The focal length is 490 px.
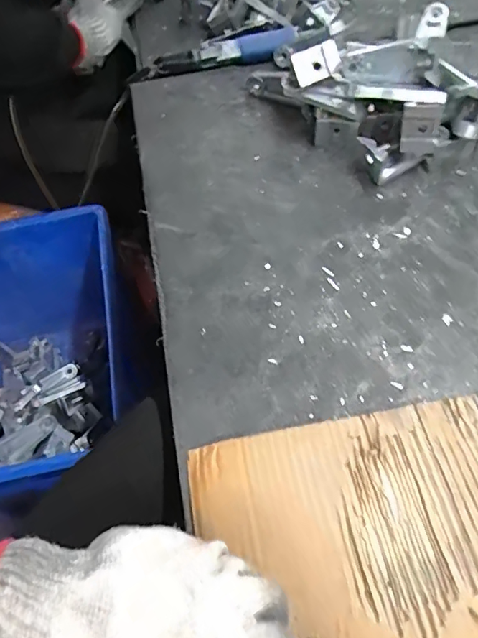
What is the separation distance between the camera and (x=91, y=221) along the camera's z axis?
778mm

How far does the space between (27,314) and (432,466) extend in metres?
0.796

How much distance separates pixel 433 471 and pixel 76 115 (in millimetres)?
786

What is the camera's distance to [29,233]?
2.529ft

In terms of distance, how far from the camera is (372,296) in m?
0.421

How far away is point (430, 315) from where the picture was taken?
1.326ft

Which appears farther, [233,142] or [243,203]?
[233,142]

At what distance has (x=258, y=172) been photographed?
0.521m

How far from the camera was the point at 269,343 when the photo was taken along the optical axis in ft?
1.307

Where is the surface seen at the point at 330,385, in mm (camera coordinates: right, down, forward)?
(71, 51, 375)

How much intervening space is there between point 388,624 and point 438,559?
0.050 meters

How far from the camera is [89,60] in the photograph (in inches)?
26.23

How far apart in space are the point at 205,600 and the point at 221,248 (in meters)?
0.304

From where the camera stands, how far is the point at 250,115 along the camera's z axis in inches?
22.66

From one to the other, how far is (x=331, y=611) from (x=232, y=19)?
2.260ft

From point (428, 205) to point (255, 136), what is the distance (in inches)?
8.13

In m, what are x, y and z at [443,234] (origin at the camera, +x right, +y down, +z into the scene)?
(0.191, -0.079, 0.454)

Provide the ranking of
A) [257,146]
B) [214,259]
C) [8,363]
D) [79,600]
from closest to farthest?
[79,600] < [214,259] < [257,146] < [8,363]

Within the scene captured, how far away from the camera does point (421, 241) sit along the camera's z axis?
45.0 cm

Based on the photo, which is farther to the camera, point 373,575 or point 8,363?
point 8,363

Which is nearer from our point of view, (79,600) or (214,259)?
(79,600)

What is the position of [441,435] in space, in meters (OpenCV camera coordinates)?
(0.143, 0.082, 0.343)

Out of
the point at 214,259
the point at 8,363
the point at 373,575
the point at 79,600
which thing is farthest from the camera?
the point at 8,363
